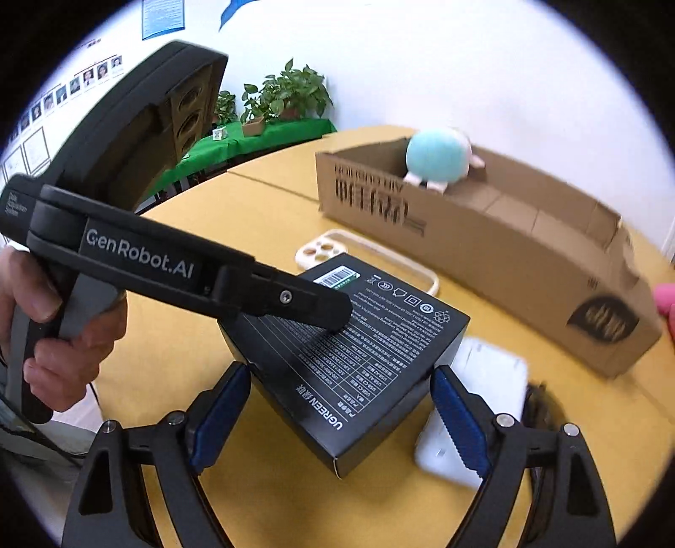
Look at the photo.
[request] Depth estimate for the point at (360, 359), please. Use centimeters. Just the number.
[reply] 12.0
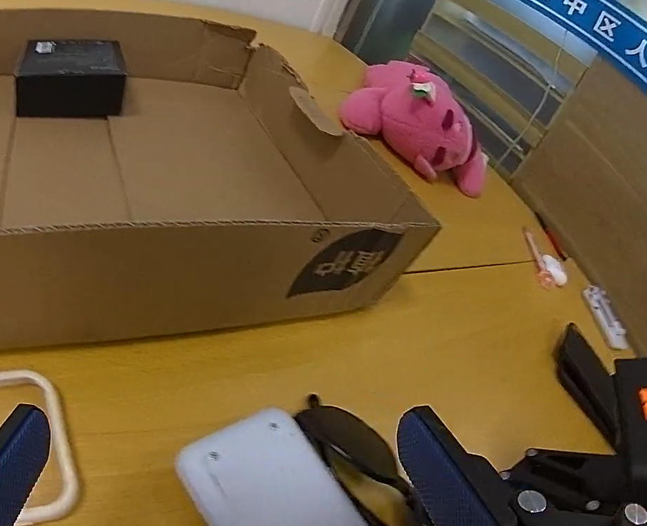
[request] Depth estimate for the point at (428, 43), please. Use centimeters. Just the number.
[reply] 90.9
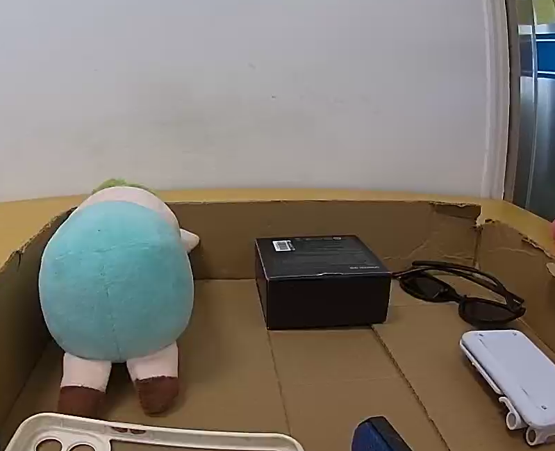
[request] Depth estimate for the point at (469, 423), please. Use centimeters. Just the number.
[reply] 22.5
